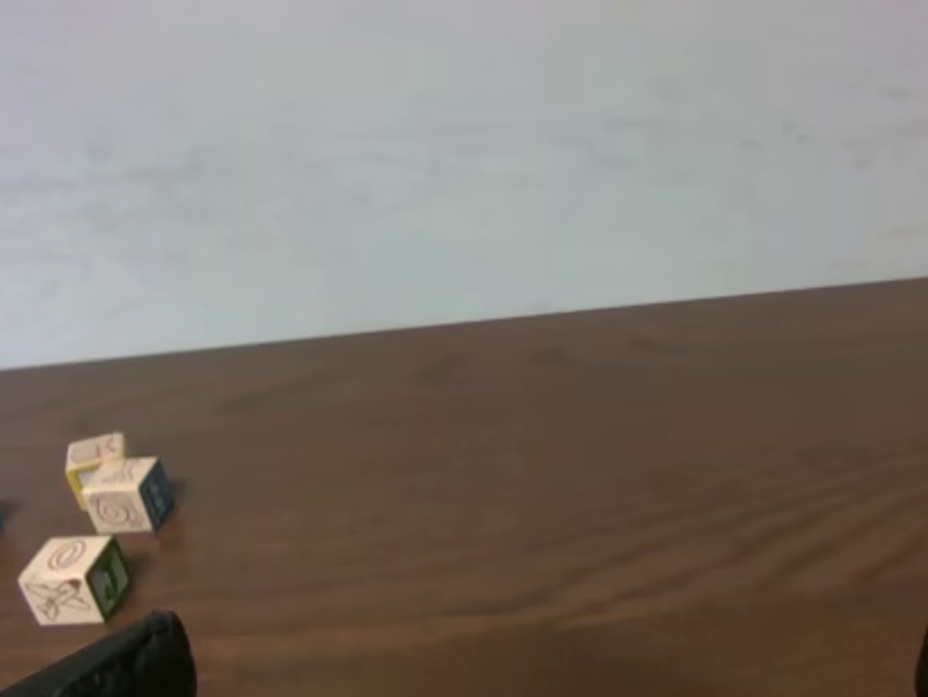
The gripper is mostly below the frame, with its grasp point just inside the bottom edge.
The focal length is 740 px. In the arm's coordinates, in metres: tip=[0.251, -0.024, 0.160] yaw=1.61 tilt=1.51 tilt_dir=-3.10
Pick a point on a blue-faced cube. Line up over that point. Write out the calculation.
Blue-faced cube: pixel (127, 489)
Spot straight below the gripper: below the picture
Gap right in the picture ≈ -0.226 m
Gap up in the picture ≈ 0.247 m
Picture right, in the arm's axes = (cos(yaw), sin(yaw)) = (cos(1.61), sin(1.61)) = (-0.039, 0.999)
Picture up, in the arm's axes = (-sin(yaw), cos(yaw)) = (-0.999, -0.039)
Move = gap right × picture right + gap up × picture up = -0.226 × (-0.039, 0.999) + 0.247 × (-0.999, -0.039) = (-0.238, -0.235) m
New position = tip + move = (0.251, -0.024) + (-0.238, -0.235) = (0.013, -0.259) m
Distance to move = √((-0.238)² + (-0.235)²) = 0.334 m
Lined up before moving (within 0.02 m)? 0.334 ≥ 0.02, so no
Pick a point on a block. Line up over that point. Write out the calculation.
Block: pixel (78, 573)
Spot straight below the gripper: below the picture
Gap right in the picture ≈ -0.217 m
Gap up in the picture ≈ 0.183 m
Picture right, in the arm's axes = (cos(yaw), sin(yaw)) = (cos(1.61), sin(1.61)) = (-0.039, 0.999)
Picture up, in the arm's axes = (-sin(yaw), cos(yaw)) = (-0.999, -0.039)
Move = gap right × picture right + gap up × picture up = -0.217 × (-0.039, 0.999) + 0.183 × (-0.999, -0.039) = (-0.174, -0.224) m
New position = tip + move = (0.251, -0.024) + (-0.174, -0.224) = (0.077, -0.248) m
Distance to move = √((-0.174)² + (-0.224)²) = 0.284 m
Lined up before moving (within 0.02 m)? 0.284 ≥ 0.02, so no
